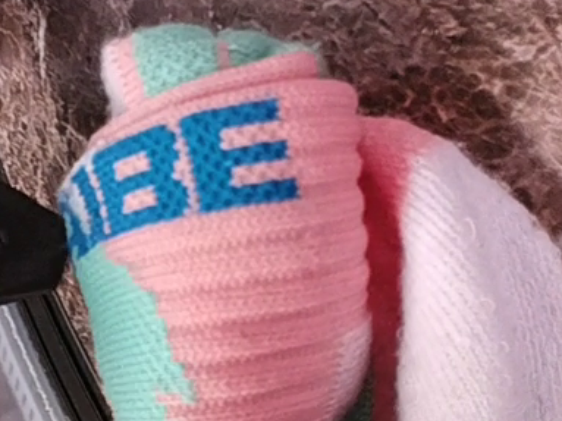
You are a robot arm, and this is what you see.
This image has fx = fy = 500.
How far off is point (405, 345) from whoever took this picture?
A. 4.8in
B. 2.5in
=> B
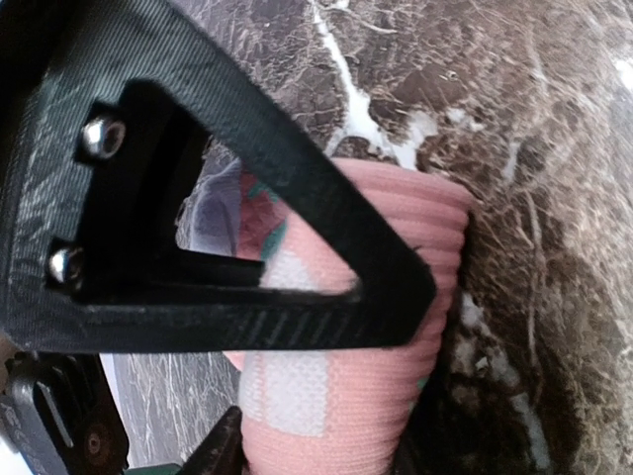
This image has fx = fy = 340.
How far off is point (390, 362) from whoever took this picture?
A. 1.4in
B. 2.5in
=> B
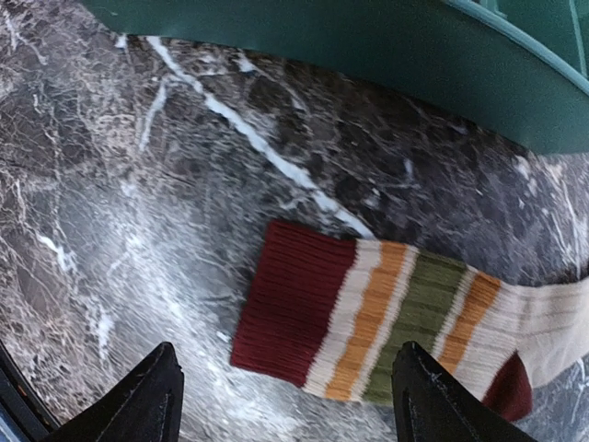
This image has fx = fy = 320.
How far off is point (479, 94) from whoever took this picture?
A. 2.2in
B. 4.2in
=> B
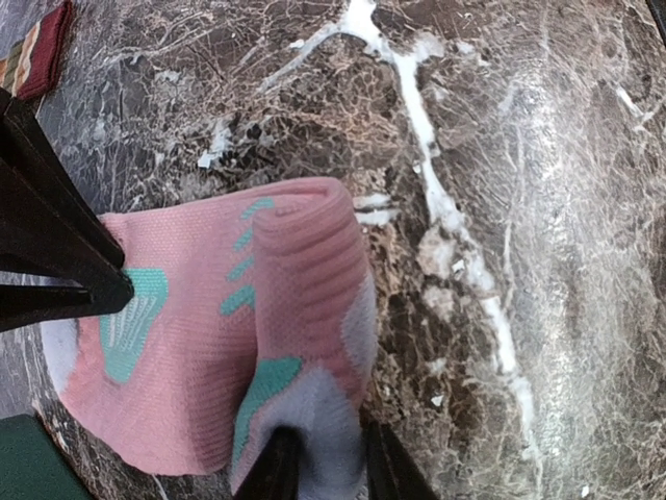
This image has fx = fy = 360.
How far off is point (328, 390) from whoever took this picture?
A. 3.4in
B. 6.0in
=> A
